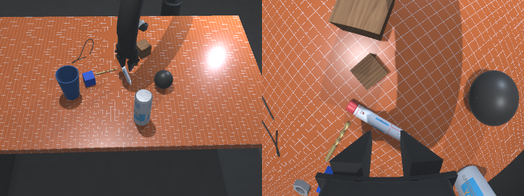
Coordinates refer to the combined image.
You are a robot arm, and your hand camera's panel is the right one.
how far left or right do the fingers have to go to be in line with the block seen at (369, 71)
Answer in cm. left: 1.6 centimeters
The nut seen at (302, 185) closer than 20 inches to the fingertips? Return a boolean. true
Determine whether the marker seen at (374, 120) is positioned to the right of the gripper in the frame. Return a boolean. false
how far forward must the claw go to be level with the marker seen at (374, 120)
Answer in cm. 2.4 centimeters
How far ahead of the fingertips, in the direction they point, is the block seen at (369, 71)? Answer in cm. 1.2 centimeters
